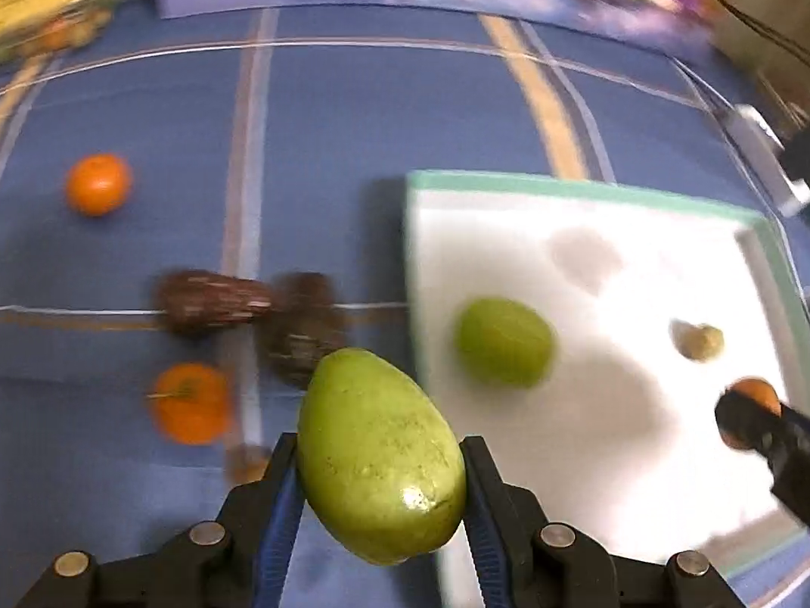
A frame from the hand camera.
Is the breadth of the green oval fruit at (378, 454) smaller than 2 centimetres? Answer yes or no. No.
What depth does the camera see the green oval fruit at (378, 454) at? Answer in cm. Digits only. 8.9
